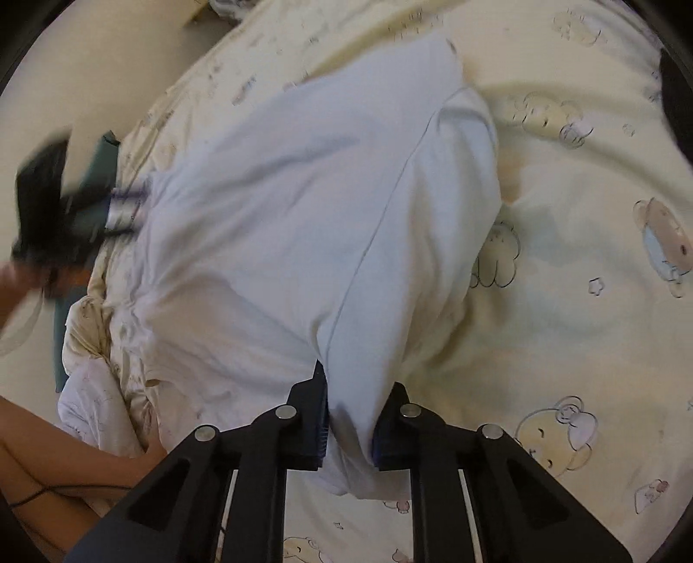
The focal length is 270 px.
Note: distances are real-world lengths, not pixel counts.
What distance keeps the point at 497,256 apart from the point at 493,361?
6.7 centimetres

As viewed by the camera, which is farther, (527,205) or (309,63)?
(309,63)

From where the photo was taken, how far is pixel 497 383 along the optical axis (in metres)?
0.140

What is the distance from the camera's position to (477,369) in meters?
0.148

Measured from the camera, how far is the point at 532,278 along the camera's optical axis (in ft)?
0.447

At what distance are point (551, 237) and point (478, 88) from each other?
14.4 cm

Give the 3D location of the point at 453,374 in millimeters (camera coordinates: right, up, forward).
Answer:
(67, -55, 154)

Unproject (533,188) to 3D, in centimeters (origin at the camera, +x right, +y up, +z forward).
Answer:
(12.6, 6.7, 13.9)

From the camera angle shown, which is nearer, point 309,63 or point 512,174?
point 512,174

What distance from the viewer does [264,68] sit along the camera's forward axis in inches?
13.09

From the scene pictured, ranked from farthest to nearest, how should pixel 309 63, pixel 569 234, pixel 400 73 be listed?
pixel 309 63 → pixel 400 73 → pixel 569 234

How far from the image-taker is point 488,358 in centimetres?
14.6

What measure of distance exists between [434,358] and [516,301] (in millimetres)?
64

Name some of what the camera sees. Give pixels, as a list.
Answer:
- quilt (584, 195)
- pale shirt (303, 207)

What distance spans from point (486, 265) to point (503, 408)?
0.093 meters

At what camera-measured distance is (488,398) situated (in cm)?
14.1

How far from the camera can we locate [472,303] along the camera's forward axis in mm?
155

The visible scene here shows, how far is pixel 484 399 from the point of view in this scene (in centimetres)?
14.2
